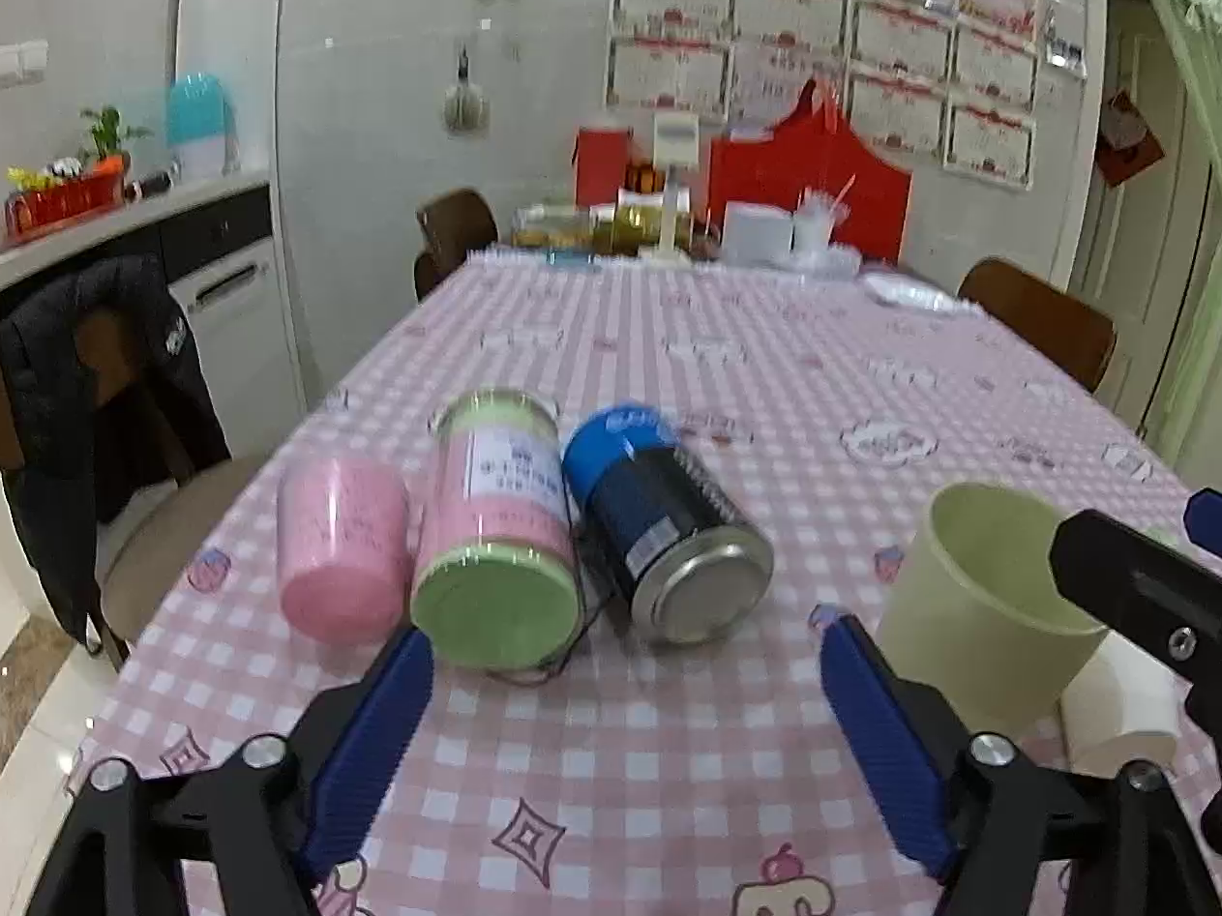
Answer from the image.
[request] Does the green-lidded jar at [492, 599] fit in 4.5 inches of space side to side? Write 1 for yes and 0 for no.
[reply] 1
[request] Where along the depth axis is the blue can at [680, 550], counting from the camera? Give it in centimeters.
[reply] 22.5
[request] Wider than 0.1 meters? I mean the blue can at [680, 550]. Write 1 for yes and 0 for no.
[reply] 0
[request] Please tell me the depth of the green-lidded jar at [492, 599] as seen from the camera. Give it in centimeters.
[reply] 21.6
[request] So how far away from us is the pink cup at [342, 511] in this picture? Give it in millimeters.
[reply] 234
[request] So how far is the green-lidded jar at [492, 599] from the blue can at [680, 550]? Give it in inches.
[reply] 2.9
